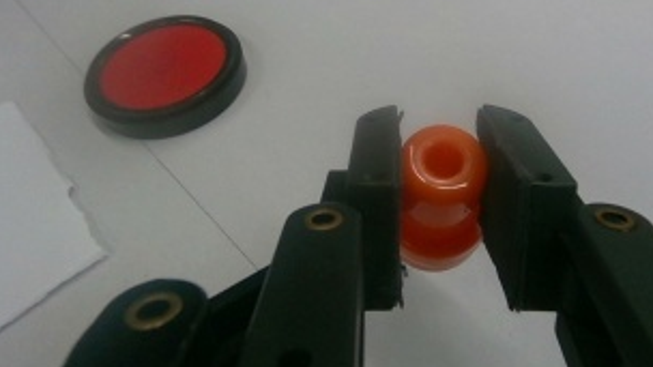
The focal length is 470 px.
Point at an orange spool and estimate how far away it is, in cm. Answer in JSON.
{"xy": [445, 164], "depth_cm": 9.7}
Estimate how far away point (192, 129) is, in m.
0.20
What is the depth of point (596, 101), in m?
0.21
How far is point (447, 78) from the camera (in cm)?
21.9
